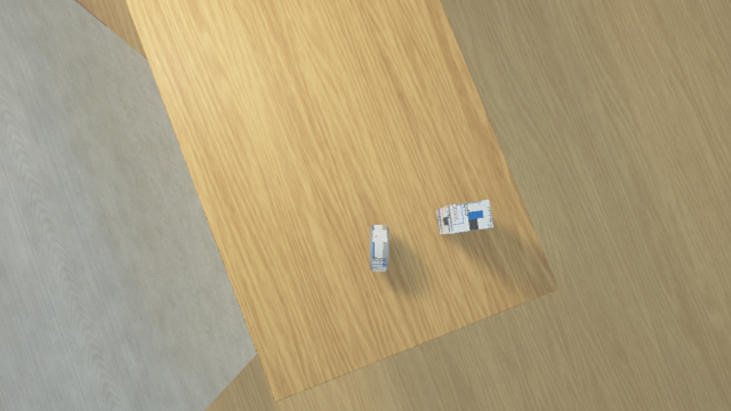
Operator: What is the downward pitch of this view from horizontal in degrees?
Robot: 86 degrees
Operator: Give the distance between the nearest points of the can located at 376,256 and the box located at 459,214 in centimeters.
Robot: 10 centimeters
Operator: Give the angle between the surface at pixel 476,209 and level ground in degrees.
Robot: 0 degrees
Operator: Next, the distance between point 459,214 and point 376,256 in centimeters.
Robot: 17 centimeters
